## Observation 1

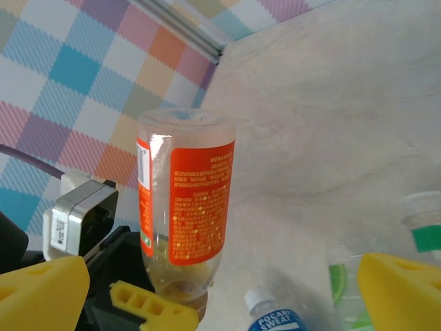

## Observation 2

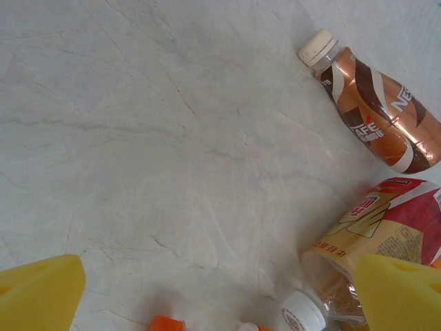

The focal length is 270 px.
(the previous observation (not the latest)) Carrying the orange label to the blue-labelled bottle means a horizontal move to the right in the frame.
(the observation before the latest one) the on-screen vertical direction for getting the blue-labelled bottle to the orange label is up
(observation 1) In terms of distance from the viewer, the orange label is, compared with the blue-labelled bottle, closer.
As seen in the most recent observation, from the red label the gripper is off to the left.
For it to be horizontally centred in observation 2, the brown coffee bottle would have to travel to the left.
